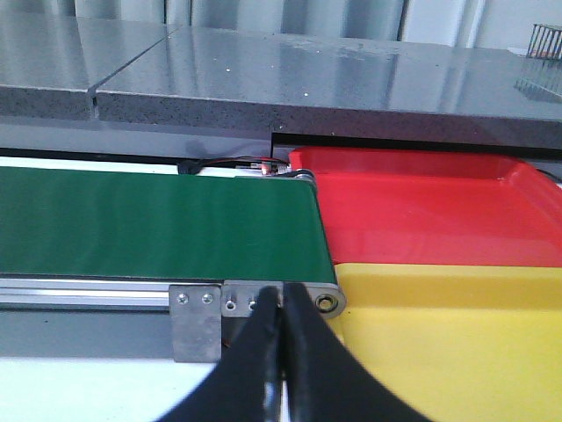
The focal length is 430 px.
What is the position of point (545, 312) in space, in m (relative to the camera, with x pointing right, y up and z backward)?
(0.225, -0.095, -0.374)

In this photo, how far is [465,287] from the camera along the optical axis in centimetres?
36.6

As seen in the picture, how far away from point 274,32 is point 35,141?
2.167 feet

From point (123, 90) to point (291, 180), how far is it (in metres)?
0.27

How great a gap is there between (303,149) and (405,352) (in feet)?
1.05

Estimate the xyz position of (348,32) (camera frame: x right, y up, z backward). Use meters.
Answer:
(0.165, 0.436, -1.114)

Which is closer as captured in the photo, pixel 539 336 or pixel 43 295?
pixel 43 295

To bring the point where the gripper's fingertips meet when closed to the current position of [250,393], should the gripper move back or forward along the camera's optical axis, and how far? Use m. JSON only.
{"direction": "back", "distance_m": 0.049}

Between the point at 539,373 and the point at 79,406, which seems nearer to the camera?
the point at 79,406

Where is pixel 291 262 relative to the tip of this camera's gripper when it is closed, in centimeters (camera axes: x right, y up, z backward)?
(0.4, -1.1, -18.7)

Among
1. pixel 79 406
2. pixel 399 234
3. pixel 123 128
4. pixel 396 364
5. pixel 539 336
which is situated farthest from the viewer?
pixel 123 128

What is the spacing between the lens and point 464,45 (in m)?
1.09

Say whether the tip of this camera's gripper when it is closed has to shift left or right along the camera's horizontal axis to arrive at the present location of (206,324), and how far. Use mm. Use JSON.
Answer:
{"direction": "left", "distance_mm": 53}

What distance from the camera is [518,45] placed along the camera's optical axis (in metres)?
1.09

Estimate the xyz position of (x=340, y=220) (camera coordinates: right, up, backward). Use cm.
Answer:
(6.4, -2.1, -49.2)

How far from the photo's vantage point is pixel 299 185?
409 millimetres

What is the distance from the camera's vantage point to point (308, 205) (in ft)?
1.24

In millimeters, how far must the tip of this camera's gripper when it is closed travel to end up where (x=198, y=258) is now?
195

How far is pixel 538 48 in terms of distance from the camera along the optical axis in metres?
1.04

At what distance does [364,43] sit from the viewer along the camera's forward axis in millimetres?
1017

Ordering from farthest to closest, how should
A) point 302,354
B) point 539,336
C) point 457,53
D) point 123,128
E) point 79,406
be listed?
1. point 457,53
2. point 123,128
3. point 539,336
4. point 79,406
5. point 302,354

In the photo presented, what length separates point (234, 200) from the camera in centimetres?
37.5

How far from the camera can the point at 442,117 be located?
551mm

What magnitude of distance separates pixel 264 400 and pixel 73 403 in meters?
0.27

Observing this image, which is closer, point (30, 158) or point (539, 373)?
point (539, 373)

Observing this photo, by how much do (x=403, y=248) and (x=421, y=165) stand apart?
184 millimetres

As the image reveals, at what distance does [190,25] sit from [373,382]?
1.15 metres
